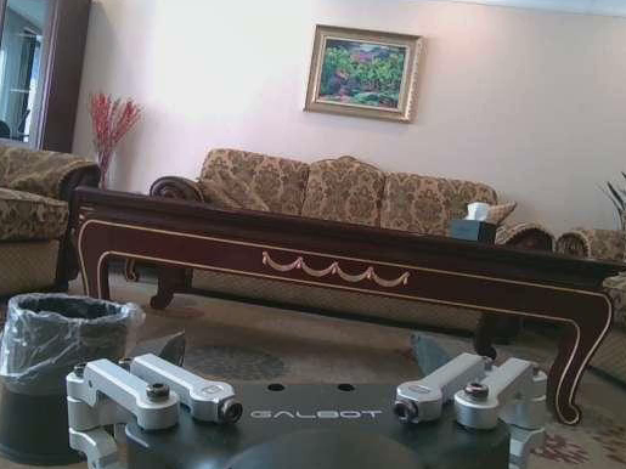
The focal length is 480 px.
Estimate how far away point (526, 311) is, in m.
1.434
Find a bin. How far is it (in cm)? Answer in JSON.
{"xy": [57, 345], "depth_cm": 83.1}
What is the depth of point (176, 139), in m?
3.728
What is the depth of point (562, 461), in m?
1.166
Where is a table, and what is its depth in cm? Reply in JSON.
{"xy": [342, 265], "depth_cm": 147.9}
